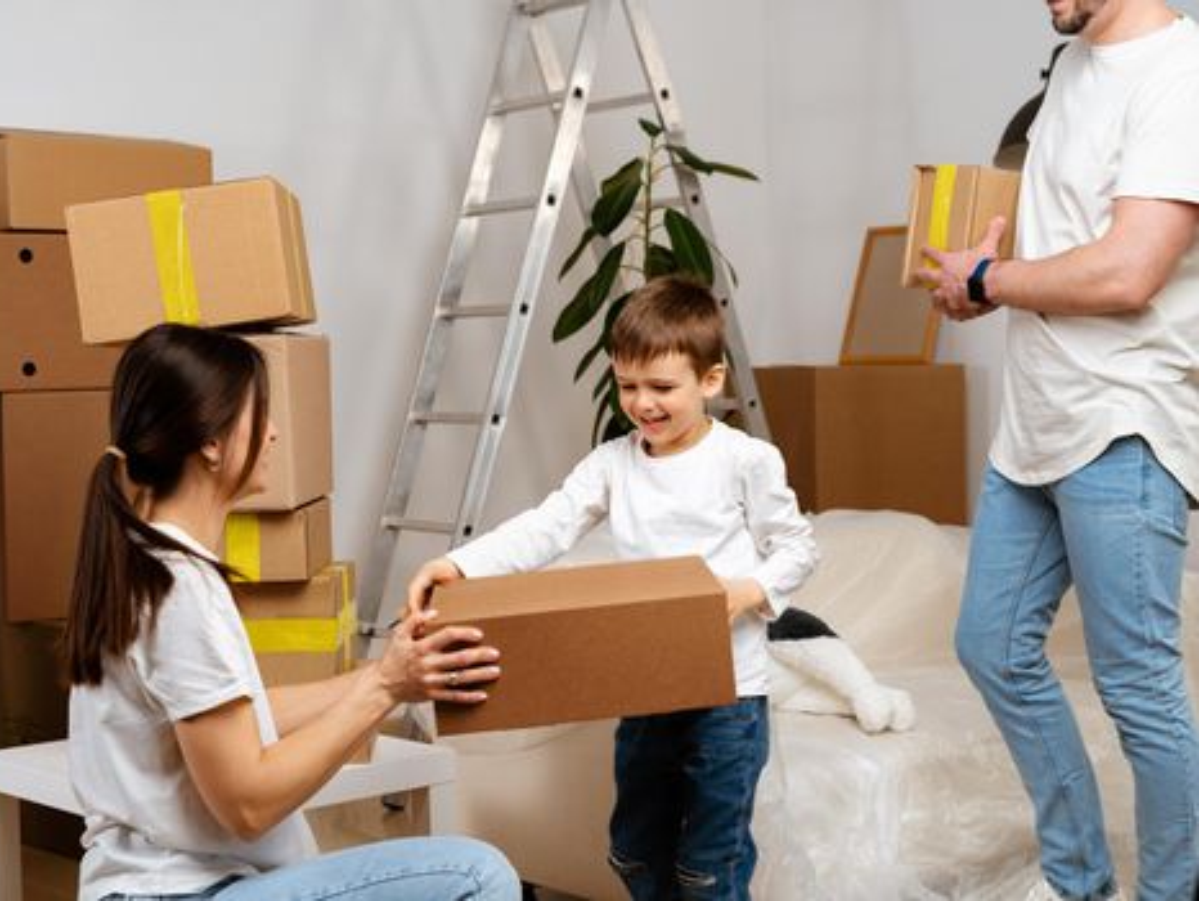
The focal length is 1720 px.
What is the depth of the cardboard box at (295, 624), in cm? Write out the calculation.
Edges: (236, 600), (355, 574)
Physical size: about 16.6 cm
Apparent size = sqrt((355 - 236)^2 + (600 - 574)^2) = 122 px
Depth = focal length * physical size / apparent size = 1720 * 16.6 / 122 = 234.0 cm
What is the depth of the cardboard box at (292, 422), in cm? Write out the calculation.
Edges: (284, 333), (284, 510)
Physical size: about 23.8 cm
Apparent size = 510 - 333 = 177 px
Depth = focal length * physical size / apparent size = 1720 * 23.8 / 177 = 231.3 cm
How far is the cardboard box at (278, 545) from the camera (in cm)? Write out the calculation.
Edges: (224, 540), (332, 540)
Physical size: about 14.5 cm
Apparent size = 332 - 224 = 108 px
Depth = focal length * physical size / apparent size = 1720 * 14.5 / 108 = 230.9 cm
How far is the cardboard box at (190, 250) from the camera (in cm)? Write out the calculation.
Edges: (72, 272), (306, 245)
Physical size: about 31.5 cm
Apparent size = sqrt((306 - 72)^2 + (272 - 245)^2) = 236 px
Depth = focal length * physical size / apparent size = 1720 * 31.5 / 236 = 229.6 cm
